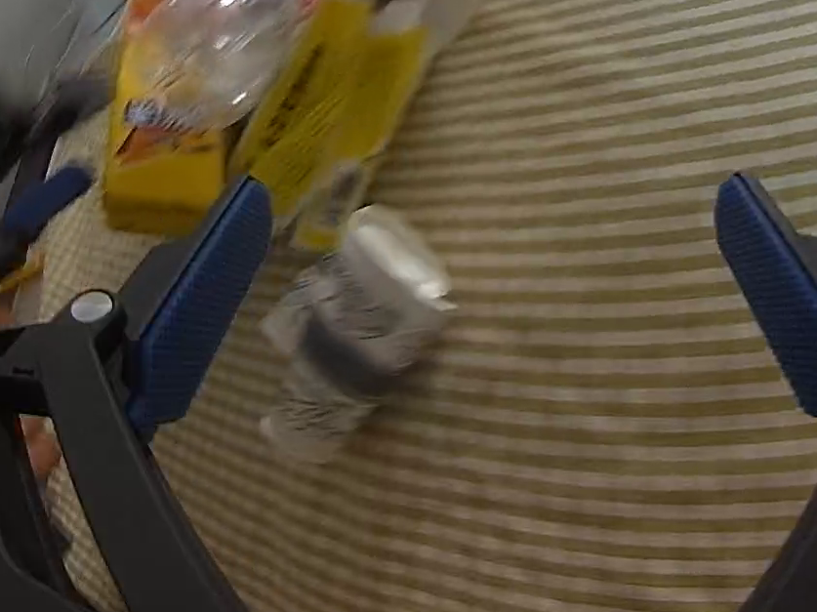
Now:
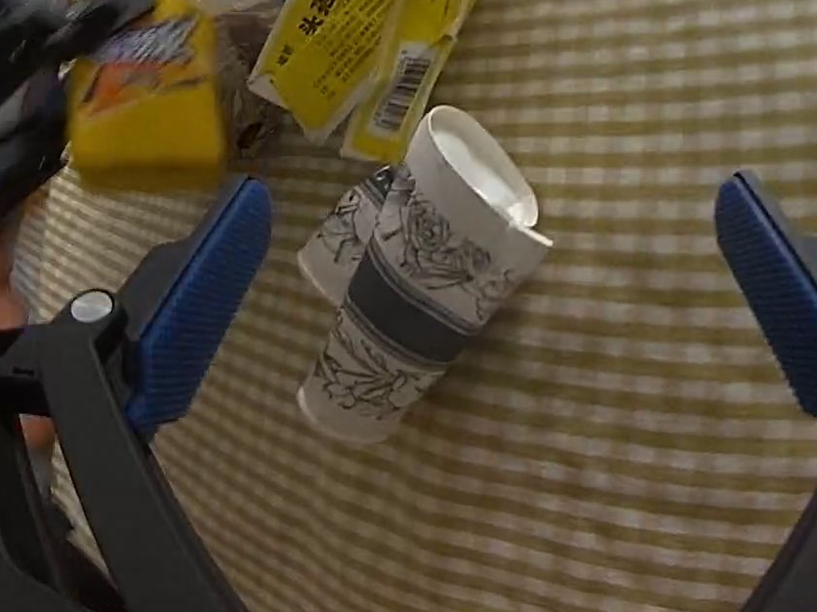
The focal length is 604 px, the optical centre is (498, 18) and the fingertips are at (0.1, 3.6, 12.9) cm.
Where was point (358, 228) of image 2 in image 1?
[308, 298]
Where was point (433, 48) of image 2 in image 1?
[364, 163]
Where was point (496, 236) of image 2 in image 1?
[407, 302]
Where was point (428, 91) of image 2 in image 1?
[359, 196]
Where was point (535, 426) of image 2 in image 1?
[447, 451]
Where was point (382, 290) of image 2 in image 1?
[324, 341]
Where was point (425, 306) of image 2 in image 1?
[356, 354]
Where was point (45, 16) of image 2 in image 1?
[27, 113]
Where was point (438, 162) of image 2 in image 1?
[363, 247]
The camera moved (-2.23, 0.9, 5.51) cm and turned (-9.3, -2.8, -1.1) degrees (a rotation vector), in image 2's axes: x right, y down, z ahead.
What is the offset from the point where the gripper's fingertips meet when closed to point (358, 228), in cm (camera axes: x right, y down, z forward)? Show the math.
Same point in image 1: (308, 298)
Lens distortion: too large to triangulate
Depth ≈ 17.6 cm
Right of the camera ≈ -4.4 cm
Down from the camera ≈ 6.5 cm
From the fingertips = (right, down, depth) - fingertips = (-4.4, 6.5, 17.6) - (0.1, 3.6, 12.9) = (-4.5, 2.9, 4.7) cm
Between the fingers? no
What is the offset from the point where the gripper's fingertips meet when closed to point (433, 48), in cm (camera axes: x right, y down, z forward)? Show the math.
Same point in image 1: (364, 163)
Lens distortion: too large to triangulate
Depth ≈ 21.3 cm
Right of the camera = (x - centre x) · depth / focal length = (433 - 498) · 21.3 / 604 = -2.3 cm
Down from the camera = (y - centre y) · depth / focal length = (48 - 18) · 21.3 / 604 = 1.1 cm
From the fingertips = (right, down, depth) - fingertips = (-2.3, 1.1, 21.3) - (0.1, 3.6, 12.9) = (-2.4, -2.5, 8.4) cm
Between the fingers? no
